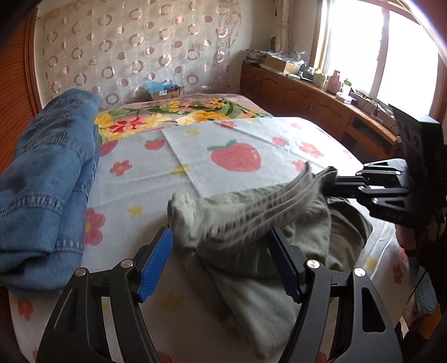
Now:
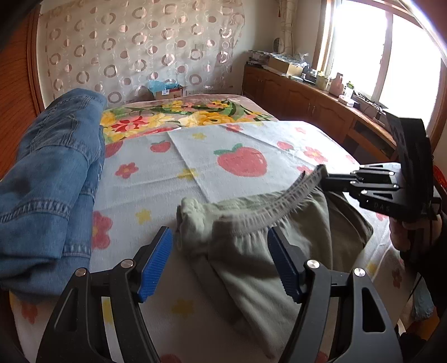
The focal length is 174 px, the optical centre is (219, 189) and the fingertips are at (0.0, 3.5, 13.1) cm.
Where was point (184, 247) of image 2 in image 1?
[174, 242]
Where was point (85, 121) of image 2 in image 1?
[79, 119]
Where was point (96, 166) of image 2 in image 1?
[90, 163]
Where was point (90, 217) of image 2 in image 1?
[83, 213]
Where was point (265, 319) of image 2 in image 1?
[256, 317]
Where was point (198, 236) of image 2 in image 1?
[187, 230]
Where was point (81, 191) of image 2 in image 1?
[75, 187]
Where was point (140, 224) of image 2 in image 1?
[132, 219]
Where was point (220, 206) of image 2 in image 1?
[211, 201]
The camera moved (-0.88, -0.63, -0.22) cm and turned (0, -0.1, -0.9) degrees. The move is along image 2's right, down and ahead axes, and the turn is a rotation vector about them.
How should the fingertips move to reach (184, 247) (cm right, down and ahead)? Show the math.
In image 1: (174, 242)
Lens distortion: small
Without the rotation = (174, 242) rotated by (0, 0.1, 0.9) degrees = (173, 241)
Disparity in x = 173 − 184 = -11 px
Pixels from centre = 173 − 219 = -46 px
Depth = (focal length × move right − pixels from centre × move ahead) ÷ disparity = (174 × (-0.88) − (-46) × (-0.22)) ÷ (-11) = (-153.12 − 10.12) ÷ (-11) = -163.24 ÷ (-11) = 14.8 cm
Right of the camera ≈ -3.2 cm
Down from the camera ≈ 5.3 cm
From the fingertips = (right, down, depth) − fingertips = (-3.2, 5.3, 14.8) − (0.0, 3.5, 13.1) = (-3.2, 1.8, 1.7) cm
Between the fingers? no
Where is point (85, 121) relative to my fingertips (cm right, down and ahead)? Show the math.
In image 1: (79, 119)
Lens distortion: too large to triangulate
Depth ≈ 14.9 cm
Right of the camera ≈ -16.1 cm
Down from the camera ≈ -8.1 cm
From the fingertips = (right, down, depth) − fingertips = (-16.1, -8.1, 14.9) − (0.0, 3.5, 13.1) = (-16.1, -11.6, 1.8) cm
Between the fingers? no
